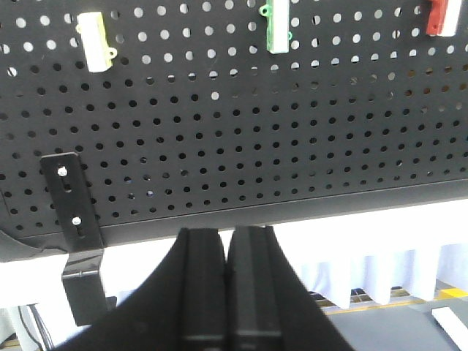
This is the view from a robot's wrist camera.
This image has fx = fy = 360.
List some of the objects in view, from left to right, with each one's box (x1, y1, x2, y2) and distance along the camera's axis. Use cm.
black perforated metal panel: [0, 0, 468, 238]; 28.2 cm
black metal bracket: [41, 153, 109, 326]; 28.5 cm
yellow plastic clip: [76, 12, 118, 72]; 23.6 cm
green and white clip: [259, 0, 292, 54]; 24.4 cm
red and white clip: [426, 0, 463, 37]; 26.0 cm

